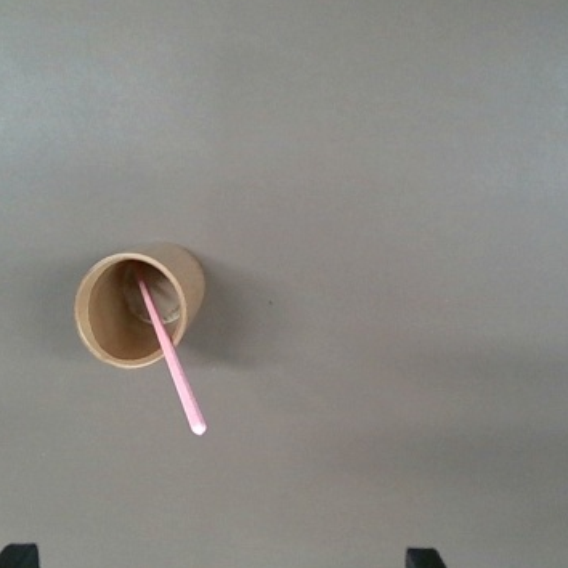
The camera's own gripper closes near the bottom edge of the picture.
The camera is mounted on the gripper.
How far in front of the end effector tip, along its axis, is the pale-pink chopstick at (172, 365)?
Something like 25.9 cm.
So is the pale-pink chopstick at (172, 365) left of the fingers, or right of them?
Going by the photo, left.
